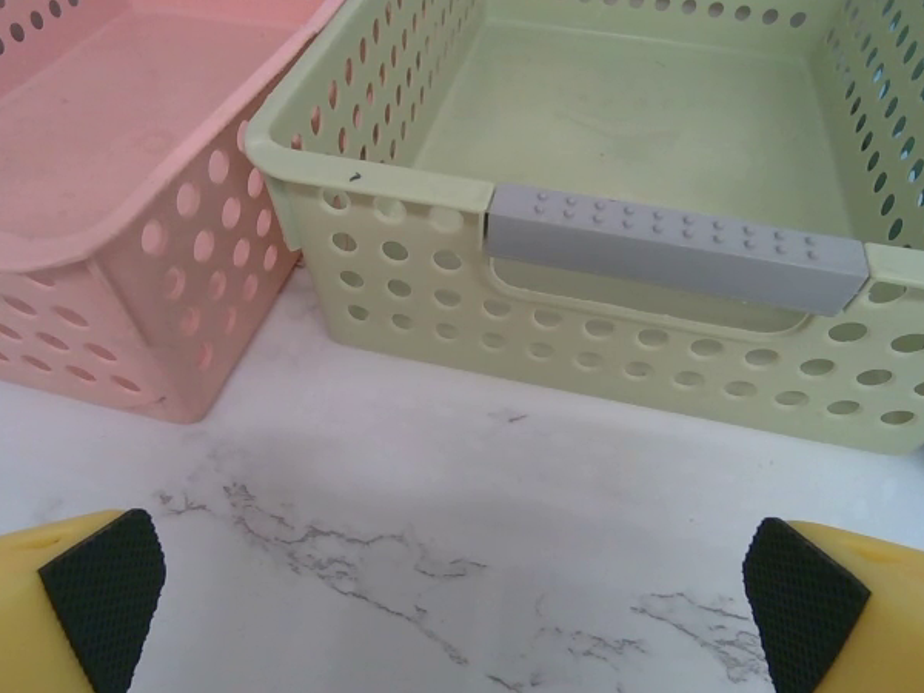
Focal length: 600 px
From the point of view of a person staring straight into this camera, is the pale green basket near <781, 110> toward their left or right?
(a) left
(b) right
a
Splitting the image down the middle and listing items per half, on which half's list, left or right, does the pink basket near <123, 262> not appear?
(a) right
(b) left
a
